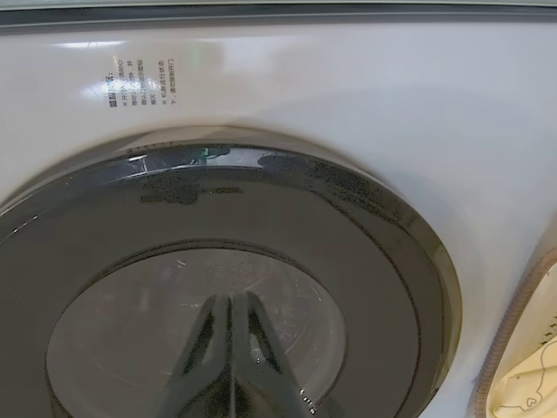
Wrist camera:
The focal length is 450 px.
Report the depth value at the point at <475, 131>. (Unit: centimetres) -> 36
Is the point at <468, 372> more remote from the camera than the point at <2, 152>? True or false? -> True.
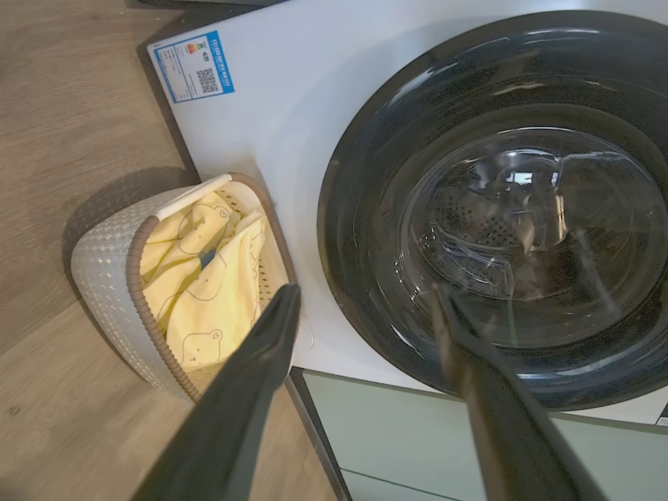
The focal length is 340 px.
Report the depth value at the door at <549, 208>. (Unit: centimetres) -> 37
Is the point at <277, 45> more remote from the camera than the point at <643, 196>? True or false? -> True.
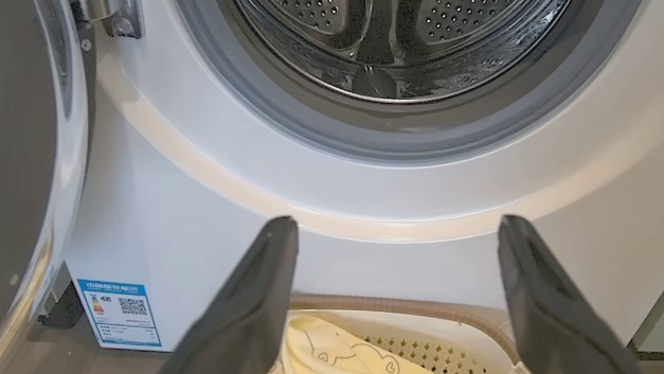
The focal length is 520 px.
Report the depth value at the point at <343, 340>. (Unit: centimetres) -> 50
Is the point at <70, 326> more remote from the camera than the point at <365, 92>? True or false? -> True.
